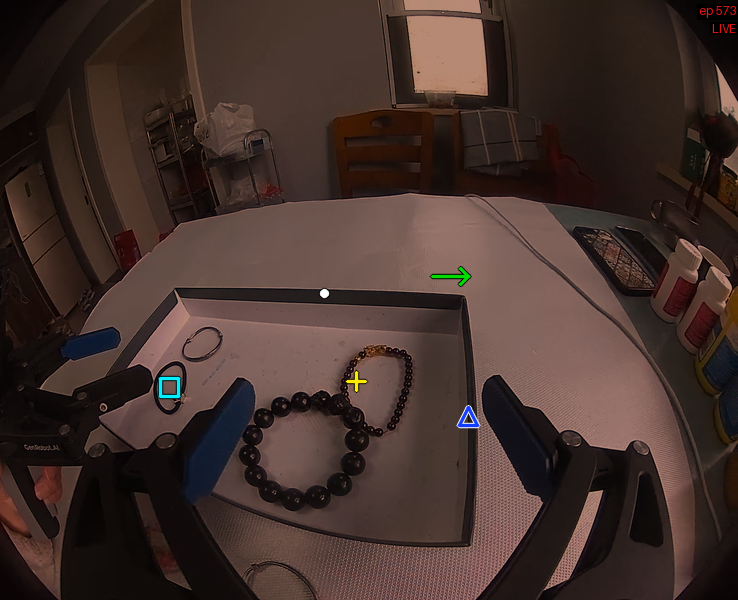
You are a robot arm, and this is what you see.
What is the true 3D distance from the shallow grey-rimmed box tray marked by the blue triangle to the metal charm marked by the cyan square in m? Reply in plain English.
0.247 m

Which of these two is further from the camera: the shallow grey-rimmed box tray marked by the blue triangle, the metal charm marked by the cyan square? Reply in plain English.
The metal charm is the more distant one.

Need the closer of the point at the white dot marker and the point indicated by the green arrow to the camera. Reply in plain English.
Closer: the point at the white dot marker

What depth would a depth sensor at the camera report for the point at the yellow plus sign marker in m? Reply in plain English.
Its depth is about 0.203 m.

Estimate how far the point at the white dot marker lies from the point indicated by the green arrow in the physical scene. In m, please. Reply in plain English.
It comes to 0.156 m.

